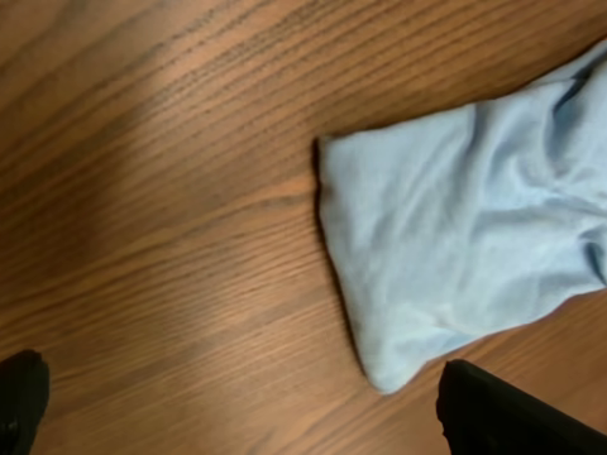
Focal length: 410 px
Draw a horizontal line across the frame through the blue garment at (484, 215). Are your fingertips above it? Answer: no
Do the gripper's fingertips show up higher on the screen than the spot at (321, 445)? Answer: yes
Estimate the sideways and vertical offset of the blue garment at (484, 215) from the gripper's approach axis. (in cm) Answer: 14.9 right; 3.2 down
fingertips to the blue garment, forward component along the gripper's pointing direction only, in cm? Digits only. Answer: 16.0
